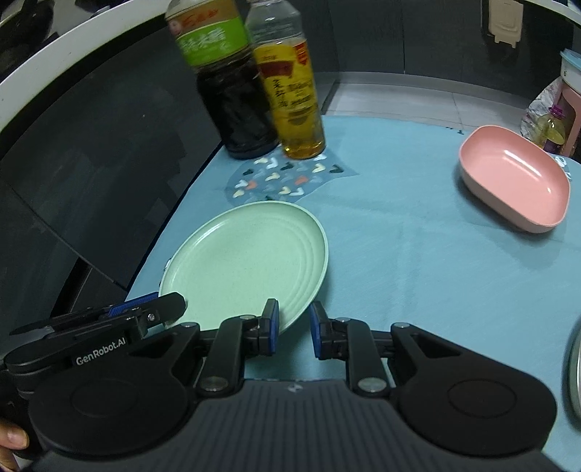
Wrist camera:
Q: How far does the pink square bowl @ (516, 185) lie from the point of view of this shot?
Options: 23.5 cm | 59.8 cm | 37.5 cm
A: 23.5 cm
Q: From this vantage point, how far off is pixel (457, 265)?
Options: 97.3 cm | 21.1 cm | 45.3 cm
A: 21.1 cm
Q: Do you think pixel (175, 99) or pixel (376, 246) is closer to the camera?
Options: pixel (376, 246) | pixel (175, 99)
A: pixel (376, 246)
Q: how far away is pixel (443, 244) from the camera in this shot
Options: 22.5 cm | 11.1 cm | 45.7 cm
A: 22.5 cm
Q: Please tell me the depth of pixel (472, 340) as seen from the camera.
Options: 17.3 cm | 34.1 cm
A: 17.3 cm
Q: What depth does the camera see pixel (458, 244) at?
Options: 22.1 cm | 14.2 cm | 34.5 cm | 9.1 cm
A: 22.1 cm
